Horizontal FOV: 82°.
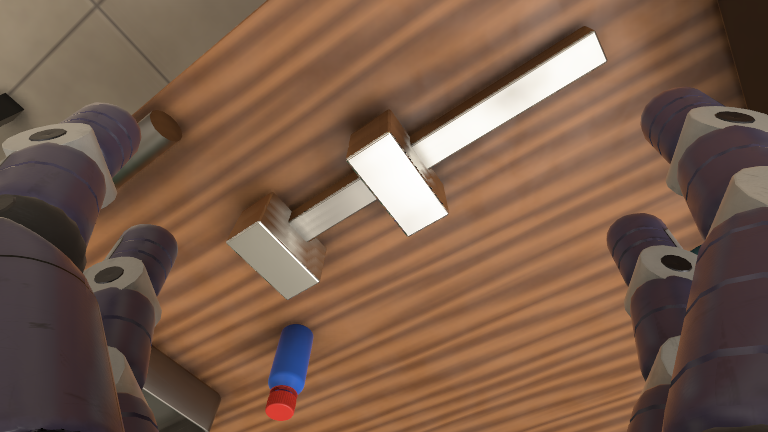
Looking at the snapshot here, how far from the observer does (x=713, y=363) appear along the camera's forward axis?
0.066m

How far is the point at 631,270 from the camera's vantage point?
0.188 m

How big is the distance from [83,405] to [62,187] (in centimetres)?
8.2

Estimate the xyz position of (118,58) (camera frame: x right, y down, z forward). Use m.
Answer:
(-0.598, -0.355, 1.005)

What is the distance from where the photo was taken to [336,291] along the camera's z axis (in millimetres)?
412

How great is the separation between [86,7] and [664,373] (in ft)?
3.914

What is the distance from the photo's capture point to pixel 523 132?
1.076 ft

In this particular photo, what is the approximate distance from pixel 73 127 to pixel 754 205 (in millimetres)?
199

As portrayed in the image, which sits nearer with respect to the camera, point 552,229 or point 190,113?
point 190,113

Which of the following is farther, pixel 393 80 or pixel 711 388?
pixel 393 80

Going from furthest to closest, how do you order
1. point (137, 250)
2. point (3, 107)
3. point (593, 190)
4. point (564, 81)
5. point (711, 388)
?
point (3, 107), point (593, 190), point (564, 81), point (137, 250), point (711, 388)

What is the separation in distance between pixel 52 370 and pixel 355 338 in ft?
1.287

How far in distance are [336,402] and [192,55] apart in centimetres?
84.5

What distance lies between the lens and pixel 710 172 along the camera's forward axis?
124mm

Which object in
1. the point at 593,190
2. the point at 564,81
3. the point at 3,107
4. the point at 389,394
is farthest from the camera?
the point at 3,107

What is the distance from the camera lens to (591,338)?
44.0 cm

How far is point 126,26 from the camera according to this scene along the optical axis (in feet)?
3.180

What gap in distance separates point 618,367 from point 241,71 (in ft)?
1.489

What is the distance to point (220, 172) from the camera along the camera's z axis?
0.349 m

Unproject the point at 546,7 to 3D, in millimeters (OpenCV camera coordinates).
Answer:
(103, -132, 284)

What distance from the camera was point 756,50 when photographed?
0.265 m

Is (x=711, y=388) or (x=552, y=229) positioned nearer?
(x=711, y=388)

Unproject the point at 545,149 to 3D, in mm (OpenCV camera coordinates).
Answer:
(121, -50, 335)
